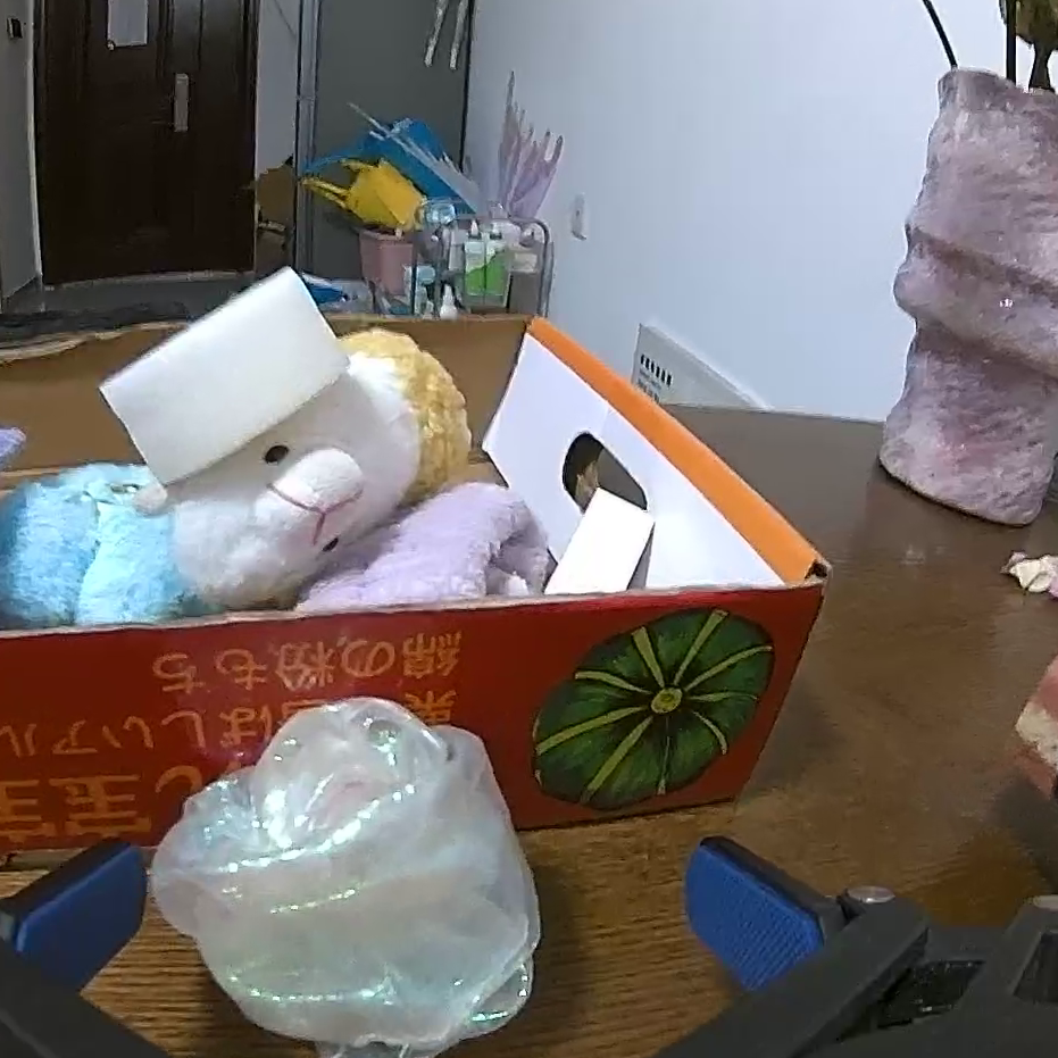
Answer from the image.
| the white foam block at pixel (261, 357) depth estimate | 194 millimetres |
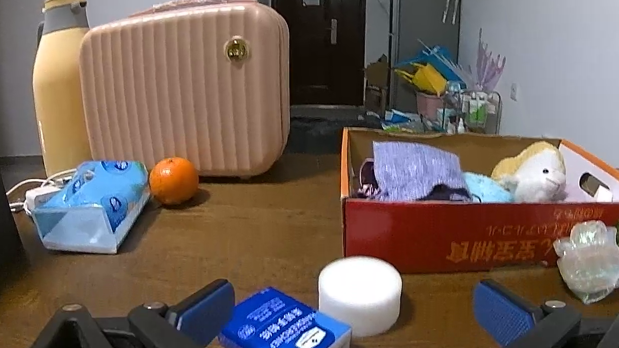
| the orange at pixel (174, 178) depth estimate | 411 millimetres |
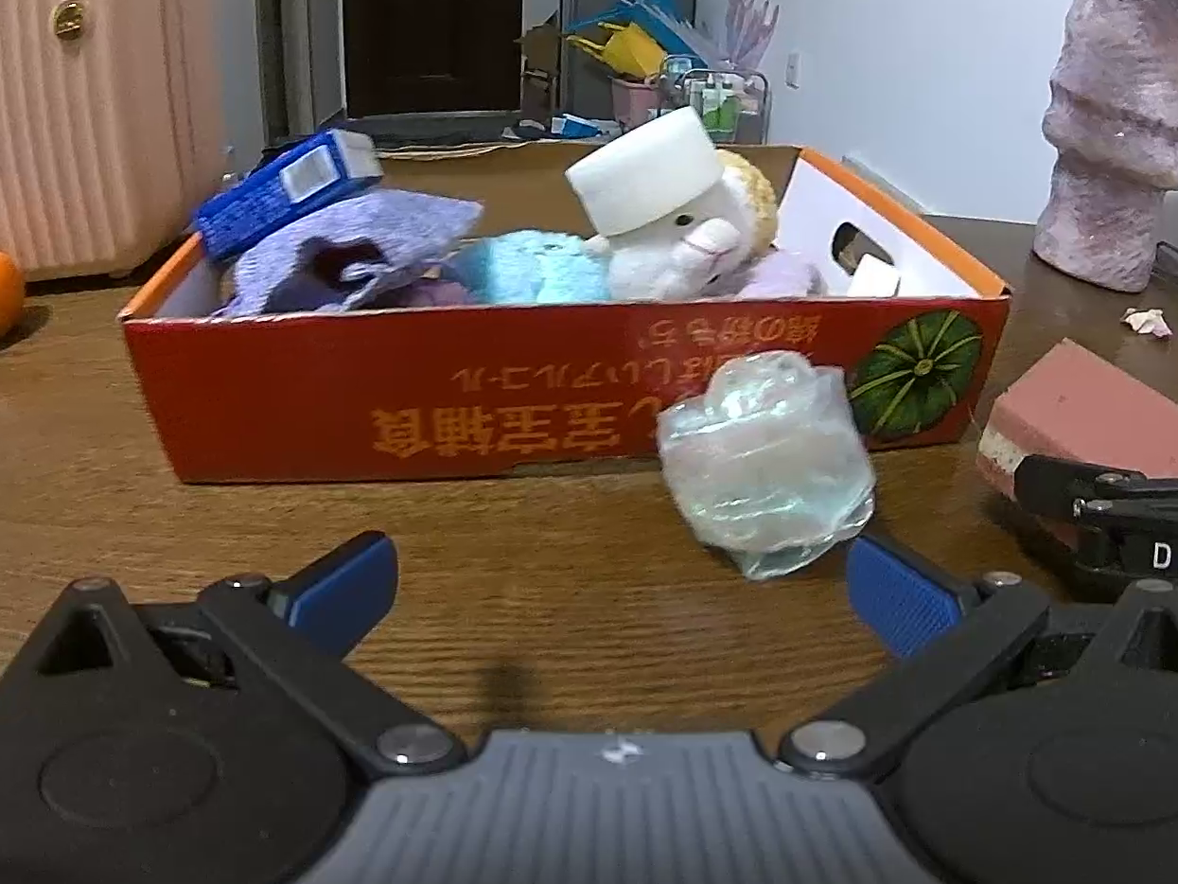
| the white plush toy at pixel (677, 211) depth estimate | 284 millimetres |
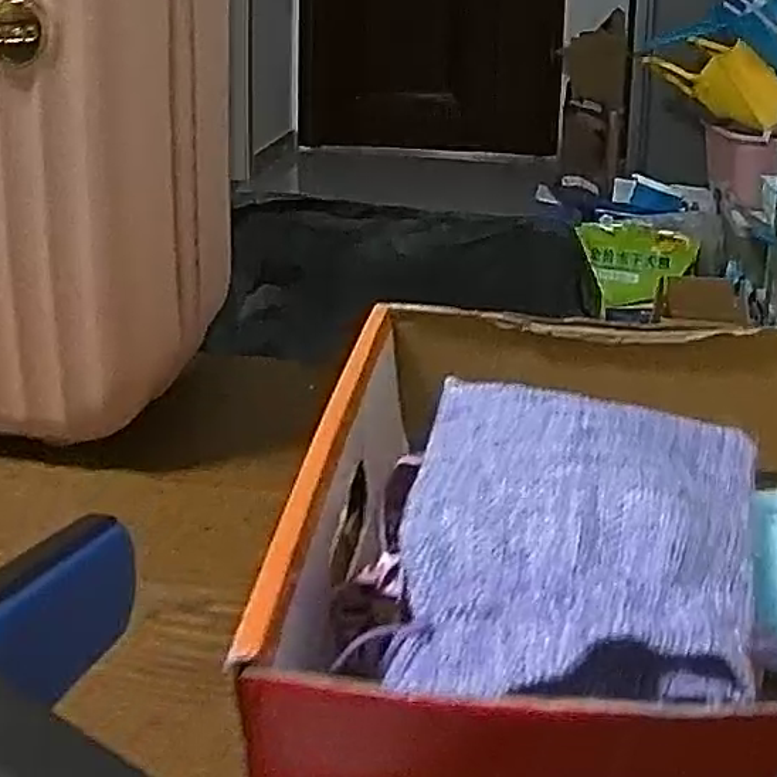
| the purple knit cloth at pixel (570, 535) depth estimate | 232 millimetres |
